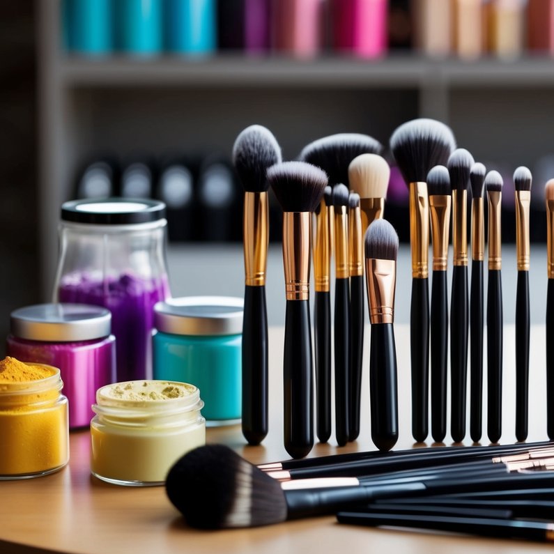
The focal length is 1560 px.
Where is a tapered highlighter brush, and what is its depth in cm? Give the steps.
Position in the image: (416, 167)
Endpoints: (419, 439), (421, 119)
Apparent span = √((421 - 419)² + (439 - 119)²) = 320 px
Actual span ≈ 18.4 cm
Distance = focal length × actual span / apparent span = 1560 × 18.4 / 320 = 89.7 cm
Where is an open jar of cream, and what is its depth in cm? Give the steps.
Position in the image: (143, 430)
Endpoints: (91, 467), (198, 392)
Apparent span = √((198 - 91)² + (467 - 392)²) = 131 px
Actual span ≈ 7.0 cm
Distance = focal length × actual span / apparent span = 1560 × 7.0 / 131 = 83.4 cm
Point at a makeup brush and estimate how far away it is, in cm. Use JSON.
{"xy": [515, 529], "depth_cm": 76.4}
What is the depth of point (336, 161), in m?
0.923
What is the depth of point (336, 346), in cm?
89.2
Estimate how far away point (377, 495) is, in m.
0.794
